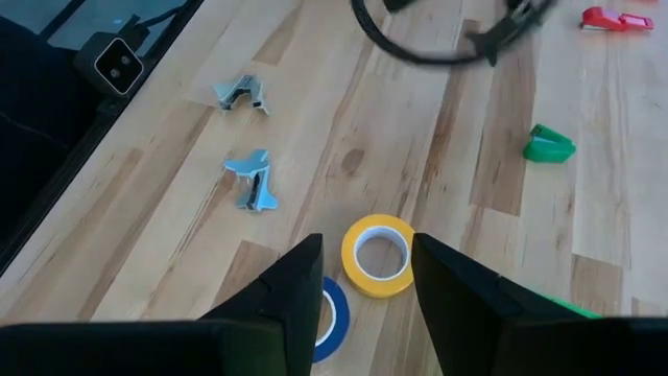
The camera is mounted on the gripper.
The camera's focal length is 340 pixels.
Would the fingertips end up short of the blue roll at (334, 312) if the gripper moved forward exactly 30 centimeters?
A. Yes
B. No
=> B
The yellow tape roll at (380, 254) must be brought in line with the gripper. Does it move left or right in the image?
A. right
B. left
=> B
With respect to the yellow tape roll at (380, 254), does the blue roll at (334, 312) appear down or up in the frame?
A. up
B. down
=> B
